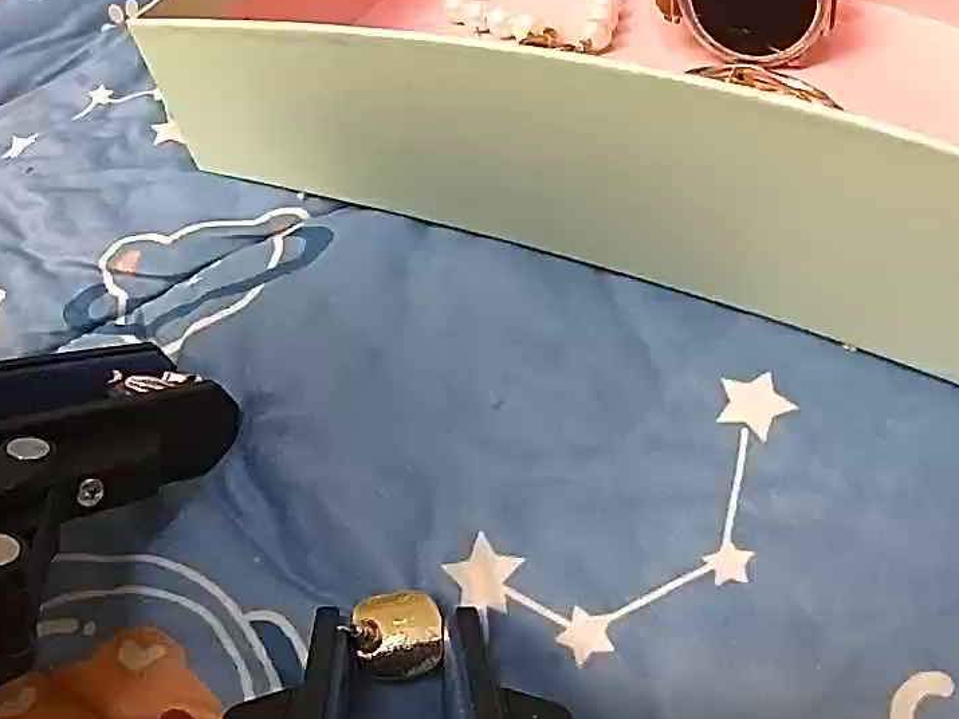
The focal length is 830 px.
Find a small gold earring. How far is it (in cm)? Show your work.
Pixel: (401, 635)
Opposite edges: (398, 592), (398, 679)
Span in pixels = 679 - 592 = 87 px
True span ~ 1.3 cm
Depth = focal length * true span / span in pixels = 830 * 1.3 / 87 = 12.4 cm
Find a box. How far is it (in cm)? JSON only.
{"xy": [609, 185], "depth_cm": 14.1}
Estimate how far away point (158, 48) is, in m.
0.179
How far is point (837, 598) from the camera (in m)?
0.110
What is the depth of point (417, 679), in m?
0.120
